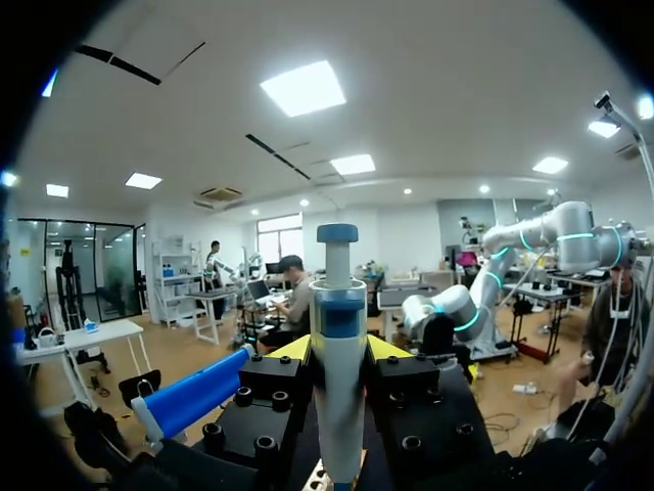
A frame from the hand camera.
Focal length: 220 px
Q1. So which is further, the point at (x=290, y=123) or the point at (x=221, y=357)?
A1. The point at (x=221, y=357).

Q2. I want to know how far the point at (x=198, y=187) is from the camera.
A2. 3.24m.

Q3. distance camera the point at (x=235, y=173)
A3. 3.02m.

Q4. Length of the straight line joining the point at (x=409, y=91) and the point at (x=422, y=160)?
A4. 1.68m.

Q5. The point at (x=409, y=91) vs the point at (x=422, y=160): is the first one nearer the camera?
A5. Yes.

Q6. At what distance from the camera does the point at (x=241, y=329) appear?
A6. 2.84m.

